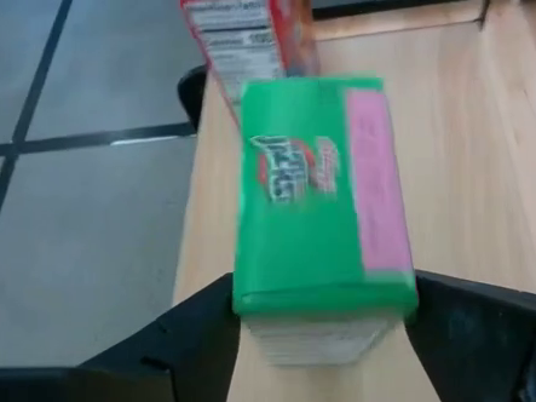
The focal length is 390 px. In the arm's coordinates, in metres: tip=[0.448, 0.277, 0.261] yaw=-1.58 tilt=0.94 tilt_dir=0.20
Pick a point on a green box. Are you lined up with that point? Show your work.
Green box: at (315, 193)
Where the gripper would land if lowered vertically: (319, 291)
Error right in the image ≈ 0.004 m
Error up in the image ≈ 0.018 m
Image right, in the arm's axes = (cos(yaw), sin(yaw)) = (cos(-1.58), sin(-1.58)) = (-0.009, -1.000)
Image up, in the arm's axes = (-sin(yaw), cos(yaw)) = (1.000, -0.009)
Move = error right × image right + error up × image up = 0.004 × (-0.009, -1.000) + 0.018 × (1.000, -0.009) = (0.018, -0.004) m
Goal = tip + move = (0.448, 0.277) + (0.018, -0.004) = (0.466, 0.273) m
Distance to move = √(0.018² + (-0.004)²) = 0.018 m
Lined up (within 0.02 m)? 0.018 < 0.02, so yes
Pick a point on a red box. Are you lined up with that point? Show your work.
Red box: at (249, 35)
Where the gripper would land if lowered vertically: (319, 291)
Error right in the image ≈ -0.026 m
Error up in the image ≈ 0.127 m
Image right, in the arm's axes = (cos(yaw), sin(yaw)) = (cos(-1.58), sin(-1.58)) = (-0.009, -1.000)
Image up, in the arm's axes = (-sin(yaw), cos(yaw)) = (1.000, -0.009)
Move = error right × image right + error up × image up = -0.026 × (-0.009, -1.000) + 0.127 × (1.000, -0.009) = (0.127, 0.025) m
Goal = tip + move = (0.448, 0.277) + (0.127, 0.025) = (0.575, 0.302) m
Distance to move = √(0.127² + 0.025²) = 0.129 m
Lined up (within 0.02 m)? 0.129 ≥ 0.02, so no
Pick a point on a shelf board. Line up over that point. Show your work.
Shelf board: at (473, 144)
Where the gripper would land if lowered vertically: (319, 291)
Error right in the image ≈ 0.080 m
Error up in the image ≈ 0.123 m
Image right, in the arm's axes = (cos(yaw), sin(yaw)) = (cos(-1.58), sin(-1.58)) = (-0.009, -1.000)
Image up, in the arm's axes = (-sin(yaw), cos(yaw)) = (1.000, -0.009)
Move = error right × image right + error up × image up = 0.080 × (-0.009, -1.000) + 0.123 × (1.000, -0.009) = (0.122, -0.081) m
Goal = tip + move = (0.448, 0.277) + (0.122, -0.081) = (0.570, 0.196) m
Distance to move = √(0.122² + (-0.081)²) = 0.146 m
Already lined up (within 0.02 m)? 0.146 ≥ 0.02, so no
